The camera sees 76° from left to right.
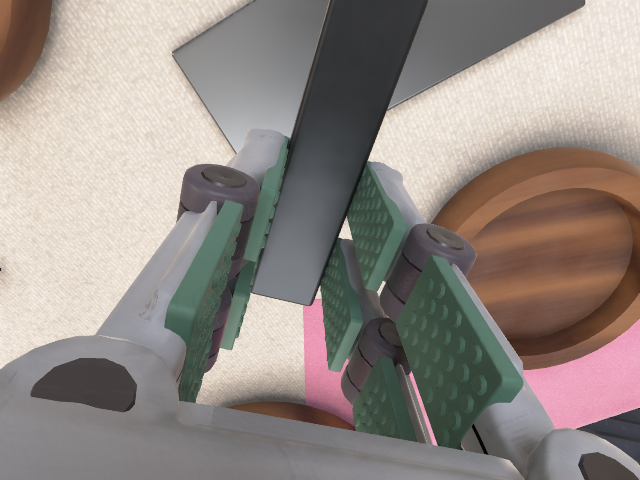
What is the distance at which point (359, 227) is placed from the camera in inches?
4.81

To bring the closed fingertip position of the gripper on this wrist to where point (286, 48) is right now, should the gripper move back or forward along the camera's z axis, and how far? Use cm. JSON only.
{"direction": "forward", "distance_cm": 10.7}

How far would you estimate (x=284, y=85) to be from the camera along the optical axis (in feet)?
0.81

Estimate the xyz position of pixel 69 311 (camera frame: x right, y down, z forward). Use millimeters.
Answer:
(-199, 57, 327)

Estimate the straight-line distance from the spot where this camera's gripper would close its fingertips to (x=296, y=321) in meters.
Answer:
0.22

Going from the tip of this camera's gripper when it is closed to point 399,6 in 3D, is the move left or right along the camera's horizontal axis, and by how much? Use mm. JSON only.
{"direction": "right", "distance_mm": 25}

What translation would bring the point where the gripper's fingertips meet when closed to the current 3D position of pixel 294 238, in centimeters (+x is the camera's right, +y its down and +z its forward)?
(-0.4, -0.1, 1.2)

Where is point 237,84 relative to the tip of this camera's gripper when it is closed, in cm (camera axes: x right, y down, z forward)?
(-4.5, -9.2, 11.6)

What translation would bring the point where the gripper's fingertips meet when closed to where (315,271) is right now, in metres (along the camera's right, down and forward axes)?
(0.003, 0.011, 0.019)

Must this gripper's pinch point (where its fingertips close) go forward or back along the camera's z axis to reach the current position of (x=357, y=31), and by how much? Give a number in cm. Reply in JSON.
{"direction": "back", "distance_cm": 1.9}

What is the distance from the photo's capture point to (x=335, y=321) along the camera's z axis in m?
0.12

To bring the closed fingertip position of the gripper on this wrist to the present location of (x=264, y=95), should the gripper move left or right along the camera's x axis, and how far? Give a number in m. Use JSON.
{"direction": "left", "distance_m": 0.029}

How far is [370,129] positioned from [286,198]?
0.03 m

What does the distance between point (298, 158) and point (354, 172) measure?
18mm

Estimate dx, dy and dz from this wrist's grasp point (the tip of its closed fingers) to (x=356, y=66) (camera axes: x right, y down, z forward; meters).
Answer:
(0.015, -0.048, -0.014)

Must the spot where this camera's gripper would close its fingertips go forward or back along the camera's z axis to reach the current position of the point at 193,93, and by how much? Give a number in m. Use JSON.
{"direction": "forward", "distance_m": 0.122}

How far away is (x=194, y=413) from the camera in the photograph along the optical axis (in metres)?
0.04

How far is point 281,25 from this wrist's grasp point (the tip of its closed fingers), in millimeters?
158

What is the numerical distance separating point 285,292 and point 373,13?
94 mm

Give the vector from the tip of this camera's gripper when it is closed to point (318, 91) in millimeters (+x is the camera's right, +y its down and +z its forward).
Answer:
(4, -42, -11)
